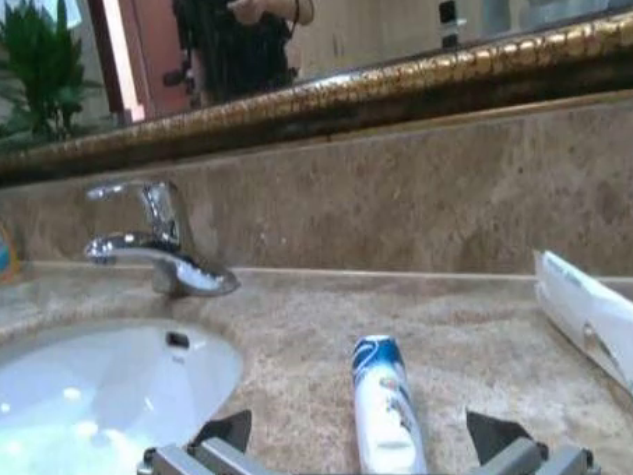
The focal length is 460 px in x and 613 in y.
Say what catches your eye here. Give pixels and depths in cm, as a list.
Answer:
- white-and-blue tube (387, 400): 24.8 cm

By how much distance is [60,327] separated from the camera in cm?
60.0

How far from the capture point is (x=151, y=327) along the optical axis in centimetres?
55.5

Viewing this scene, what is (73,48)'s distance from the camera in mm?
1197

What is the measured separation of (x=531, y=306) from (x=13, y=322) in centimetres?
64.5

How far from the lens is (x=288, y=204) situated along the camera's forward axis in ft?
1.977

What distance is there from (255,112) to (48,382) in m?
0.337

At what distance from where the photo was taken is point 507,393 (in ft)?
0.992

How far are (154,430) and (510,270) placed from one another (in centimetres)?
36.2

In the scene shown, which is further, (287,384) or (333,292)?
(333,292)

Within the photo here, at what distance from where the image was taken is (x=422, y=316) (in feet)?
1.397

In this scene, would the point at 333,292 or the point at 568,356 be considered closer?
the point at 568,356

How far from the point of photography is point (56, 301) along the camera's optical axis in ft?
2.158

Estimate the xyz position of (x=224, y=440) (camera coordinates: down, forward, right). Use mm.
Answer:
(54, 158, -32)

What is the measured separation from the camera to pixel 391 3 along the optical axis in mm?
2356

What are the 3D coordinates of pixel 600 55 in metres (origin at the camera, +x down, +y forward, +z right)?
(-0.117, 0.383, 0.242)

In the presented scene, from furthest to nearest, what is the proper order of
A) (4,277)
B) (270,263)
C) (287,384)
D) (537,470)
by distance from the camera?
(4,277)
(270,263)
(287,384)
(537,470)

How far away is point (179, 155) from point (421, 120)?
1.234ft
